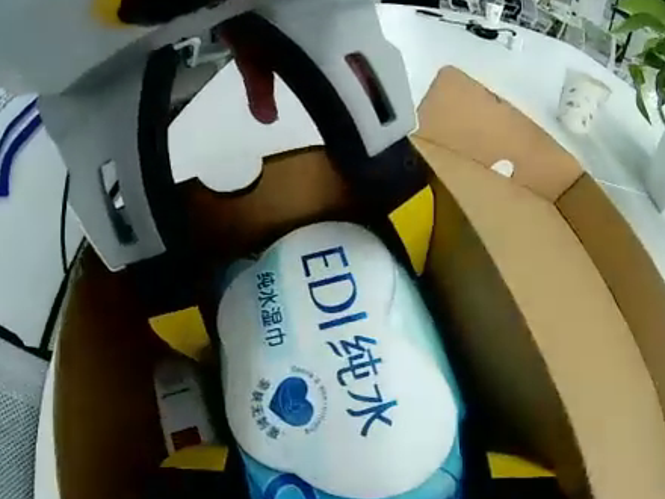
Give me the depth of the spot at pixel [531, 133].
14.9 centimetres.
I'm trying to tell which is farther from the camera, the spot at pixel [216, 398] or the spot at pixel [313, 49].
The spot at pixel [216, 398].
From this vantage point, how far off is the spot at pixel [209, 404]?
12.3 centimetres.
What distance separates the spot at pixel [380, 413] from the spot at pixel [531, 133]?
16.6 centimetres.
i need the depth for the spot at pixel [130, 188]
7.8 centimetres.
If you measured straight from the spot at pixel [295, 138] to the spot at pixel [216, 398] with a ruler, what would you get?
24.0 centimetres.
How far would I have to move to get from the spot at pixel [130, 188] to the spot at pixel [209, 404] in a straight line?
9.8 centimetres.
